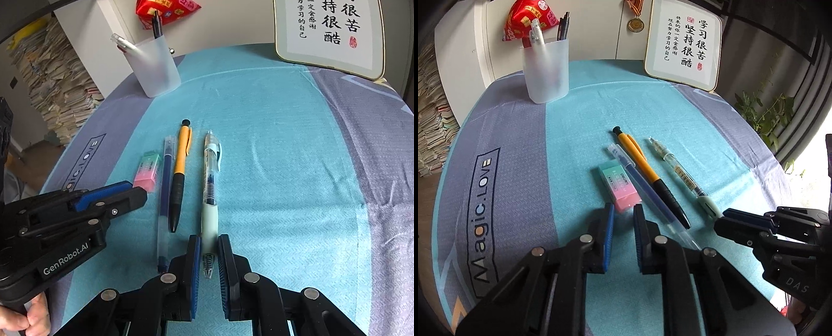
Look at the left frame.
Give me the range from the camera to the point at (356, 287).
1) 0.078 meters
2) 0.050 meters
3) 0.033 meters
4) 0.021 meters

1) 0.078 meters

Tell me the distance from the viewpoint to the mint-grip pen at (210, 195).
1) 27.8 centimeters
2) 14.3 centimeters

2) 14.3 centimeters

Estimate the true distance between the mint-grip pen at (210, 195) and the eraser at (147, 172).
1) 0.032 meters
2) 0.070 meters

2) 0.070 meters

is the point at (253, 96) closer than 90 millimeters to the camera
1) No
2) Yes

1) No

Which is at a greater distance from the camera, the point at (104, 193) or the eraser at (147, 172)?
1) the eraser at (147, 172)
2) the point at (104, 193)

1) the eraser at (147, 172)

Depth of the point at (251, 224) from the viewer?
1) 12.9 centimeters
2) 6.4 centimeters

1) 12.9 centimeters

